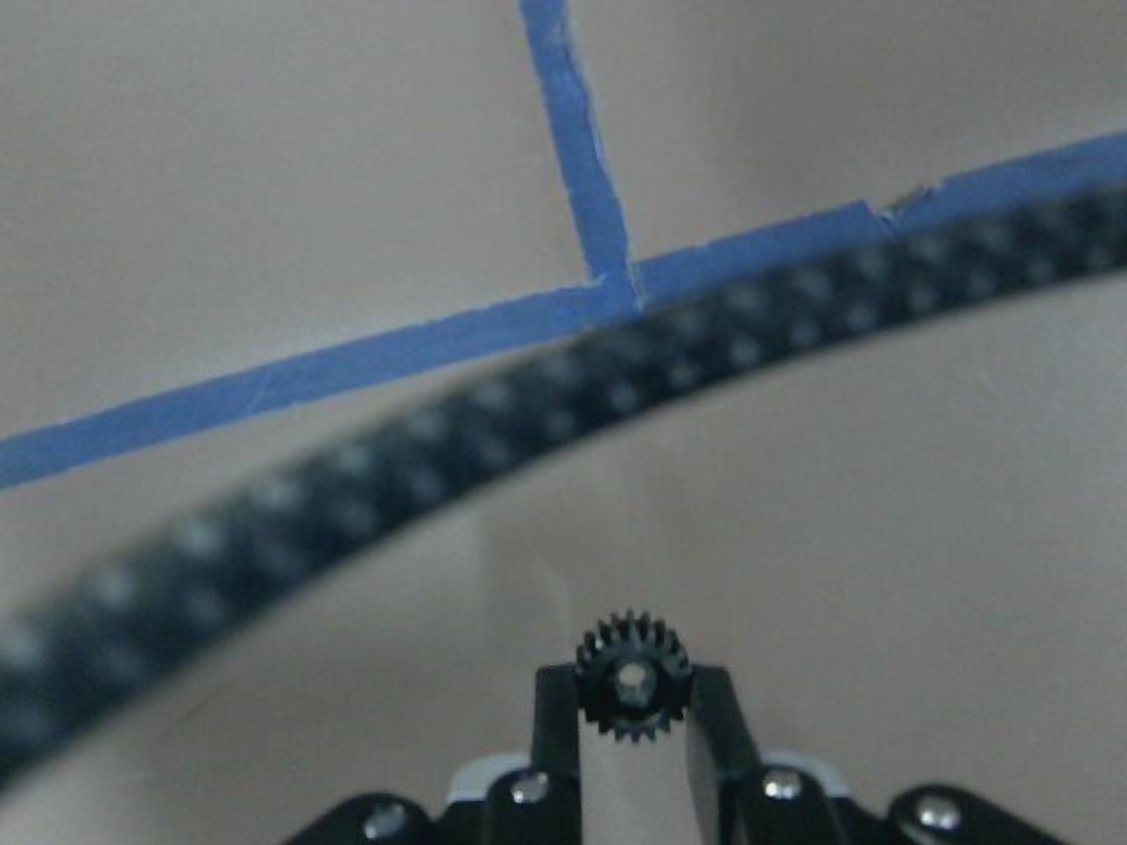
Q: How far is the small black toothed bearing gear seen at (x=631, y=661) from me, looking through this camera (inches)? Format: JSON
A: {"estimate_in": 5.8}
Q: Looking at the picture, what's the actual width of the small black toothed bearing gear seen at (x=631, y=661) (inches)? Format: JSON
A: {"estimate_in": 0.8}
